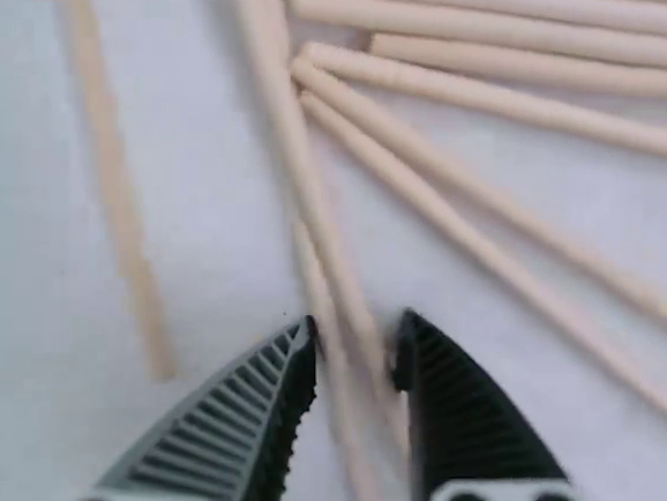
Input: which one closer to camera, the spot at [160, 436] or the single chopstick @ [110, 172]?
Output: The spot at [160, 436] is the nearer one.
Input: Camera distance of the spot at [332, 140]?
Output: That's 12.3cm.
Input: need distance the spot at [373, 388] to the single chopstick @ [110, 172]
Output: About 8.9cm, straight-line.
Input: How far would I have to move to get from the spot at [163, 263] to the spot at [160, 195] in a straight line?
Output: I get 1.9cm.
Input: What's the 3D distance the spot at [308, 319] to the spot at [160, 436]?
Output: That's roughly 5.2cm.
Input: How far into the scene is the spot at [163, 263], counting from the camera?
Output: It's roughly 13.8cm from the lens.
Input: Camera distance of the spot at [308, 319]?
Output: I'd say 13.6cm.
